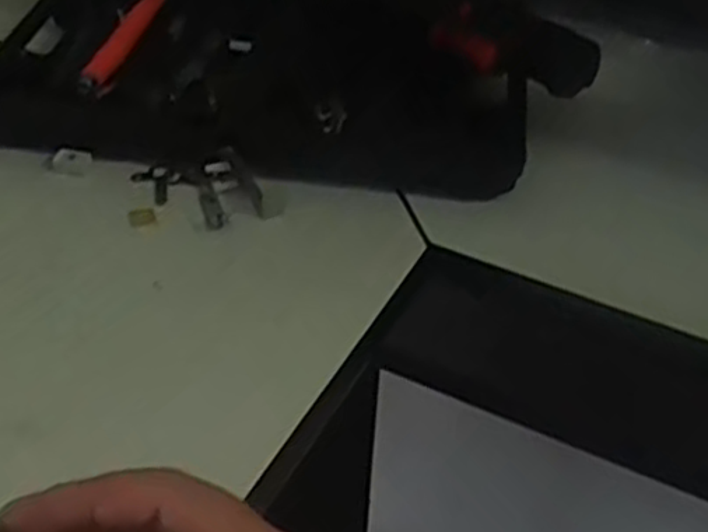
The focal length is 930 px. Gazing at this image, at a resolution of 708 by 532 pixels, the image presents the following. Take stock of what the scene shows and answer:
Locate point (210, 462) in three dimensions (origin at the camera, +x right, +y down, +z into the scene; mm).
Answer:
(-62, 85, 400)

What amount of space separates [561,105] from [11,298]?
322 millimetres

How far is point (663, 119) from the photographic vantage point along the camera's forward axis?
0.64m

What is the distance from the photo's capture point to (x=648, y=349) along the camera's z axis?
1.582 feet

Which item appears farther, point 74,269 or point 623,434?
point 623,434

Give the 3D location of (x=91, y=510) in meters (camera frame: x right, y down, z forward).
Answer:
(-0.066, 0.061, 0.231)

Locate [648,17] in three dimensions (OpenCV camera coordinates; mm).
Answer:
(191, -161, 612)

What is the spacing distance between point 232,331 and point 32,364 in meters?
0.10

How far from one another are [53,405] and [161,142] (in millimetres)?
203

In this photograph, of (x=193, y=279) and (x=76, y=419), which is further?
(x=193, y=279)

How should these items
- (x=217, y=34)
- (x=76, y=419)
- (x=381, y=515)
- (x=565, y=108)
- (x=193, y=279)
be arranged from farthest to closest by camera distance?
1. (x=381, y=515)
2. (x=217, y=34)
3. (x=565, y=108)
4. (x=193, y=279)
5. (x=76, y=419)

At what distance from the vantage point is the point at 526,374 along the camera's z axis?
0.57 meters

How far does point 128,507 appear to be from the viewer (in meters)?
0.23

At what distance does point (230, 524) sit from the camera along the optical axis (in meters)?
0.23

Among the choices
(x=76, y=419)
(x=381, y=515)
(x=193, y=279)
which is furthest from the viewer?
(x=381, y=515)

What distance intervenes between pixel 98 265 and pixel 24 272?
1.49 inches

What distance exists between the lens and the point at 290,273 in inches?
18.92

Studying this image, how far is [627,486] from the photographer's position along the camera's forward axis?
22.96 inches

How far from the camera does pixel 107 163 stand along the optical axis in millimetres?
551

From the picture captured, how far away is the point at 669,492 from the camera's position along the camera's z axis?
57.4cm

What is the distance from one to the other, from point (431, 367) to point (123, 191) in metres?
0.23

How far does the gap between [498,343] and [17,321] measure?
274mm

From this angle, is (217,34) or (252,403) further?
(217,34)
